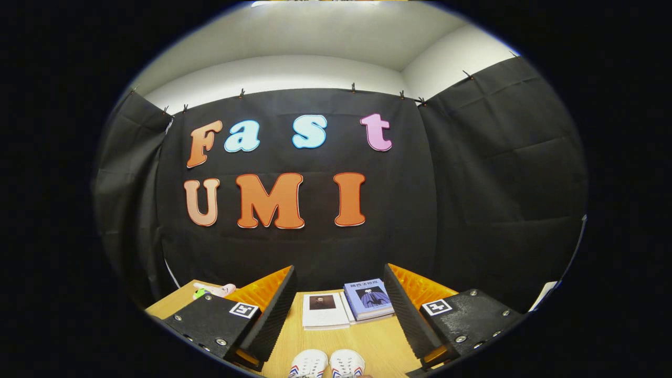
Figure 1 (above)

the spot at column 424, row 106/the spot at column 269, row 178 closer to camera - The spot at column 269, row 178
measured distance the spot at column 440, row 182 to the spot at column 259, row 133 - 110.8 cm
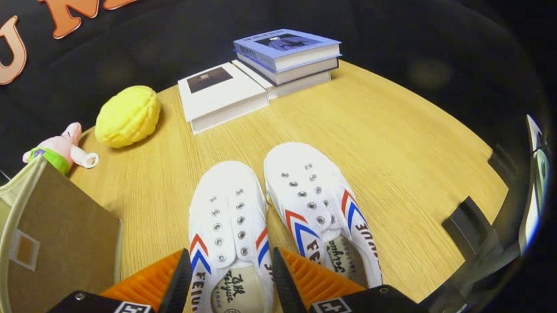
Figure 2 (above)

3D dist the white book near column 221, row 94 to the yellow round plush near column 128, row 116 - 19.5 cm
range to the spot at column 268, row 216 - 24.7 cm
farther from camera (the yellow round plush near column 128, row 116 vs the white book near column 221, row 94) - The white book
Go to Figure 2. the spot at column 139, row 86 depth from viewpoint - 41.2 cm
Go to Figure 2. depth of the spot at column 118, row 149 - 40.0 cm
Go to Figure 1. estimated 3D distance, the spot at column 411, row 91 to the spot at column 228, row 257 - 216.1 cm
